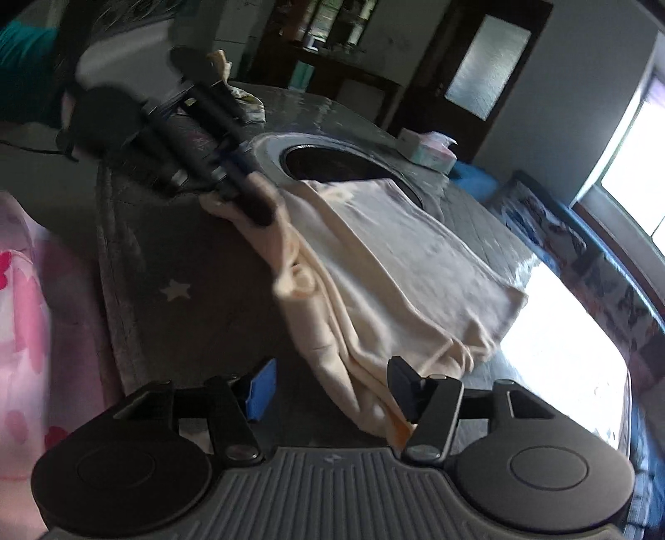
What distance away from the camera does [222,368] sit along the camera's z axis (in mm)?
171

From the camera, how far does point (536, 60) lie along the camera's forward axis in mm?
1331

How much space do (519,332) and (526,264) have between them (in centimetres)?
24.0

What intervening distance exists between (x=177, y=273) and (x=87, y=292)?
0.072 m

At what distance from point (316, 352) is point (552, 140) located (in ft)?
7.272

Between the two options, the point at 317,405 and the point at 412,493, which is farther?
the point at 317,405

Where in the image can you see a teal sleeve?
(23, 50)

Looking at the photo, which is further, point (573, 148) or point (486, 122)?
point (486, 122)

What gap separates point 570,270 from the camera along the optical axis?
4.673ft

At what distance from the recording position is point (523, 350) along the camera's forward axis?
0.297 m

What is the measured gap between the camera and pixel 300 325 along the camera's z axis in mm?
169

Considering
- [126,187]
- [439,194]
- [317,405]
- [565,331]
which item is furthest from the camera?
[439,194]

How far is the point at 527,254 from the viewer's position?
1.763ft

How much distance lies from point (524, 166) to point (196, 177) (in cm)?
220.4

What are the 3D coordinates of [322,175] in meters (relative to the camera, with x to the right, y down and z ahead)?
(-0.014, -0.162, 0.424)

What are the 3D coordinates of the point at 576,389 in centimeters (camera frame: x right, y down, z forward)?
(31.1, 13.0, 28.6)

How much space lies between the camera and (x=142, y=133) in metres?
0.130

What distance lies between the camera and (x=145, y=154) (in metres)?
0.134
